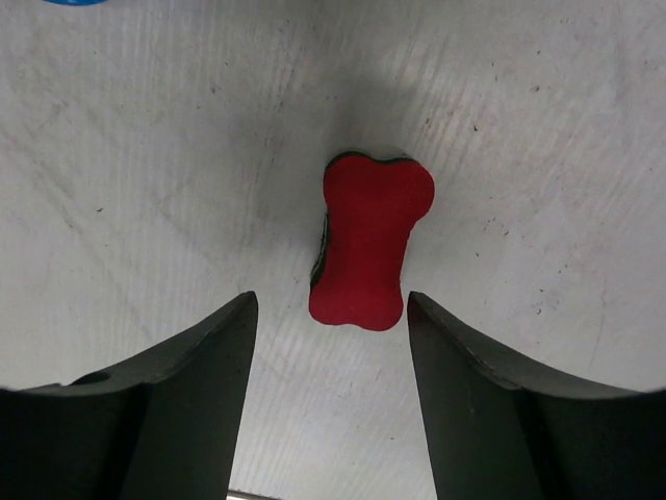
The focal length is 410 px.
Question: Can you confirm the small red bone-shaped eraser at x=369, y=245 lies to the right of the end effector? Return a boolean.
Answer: true

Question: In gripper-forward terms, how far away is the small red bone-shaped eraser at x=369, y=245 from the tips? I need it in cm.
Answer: 1.7 centimetres

